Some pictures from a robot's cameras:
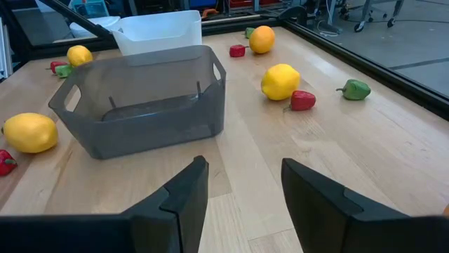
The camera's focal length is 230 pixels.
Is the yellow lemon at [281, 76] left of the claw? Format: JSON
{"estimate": false}
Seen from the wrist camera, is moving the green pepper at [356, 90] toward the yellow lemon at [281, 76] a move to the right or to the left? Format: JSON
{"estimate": "left"}
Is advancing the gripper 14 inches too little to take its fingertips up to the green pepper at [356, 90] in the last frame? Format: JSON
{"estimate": false}
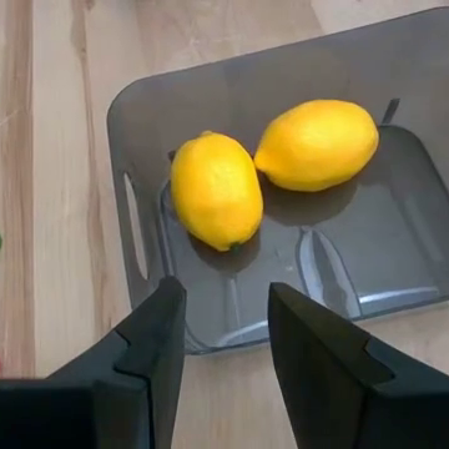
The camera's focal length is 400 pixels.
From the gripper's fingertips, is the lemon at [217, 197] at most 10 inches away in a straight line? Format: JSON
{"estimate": true}
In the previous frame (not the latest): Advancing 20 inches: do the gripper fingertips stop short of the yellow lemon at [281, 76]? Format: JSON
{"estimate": false}
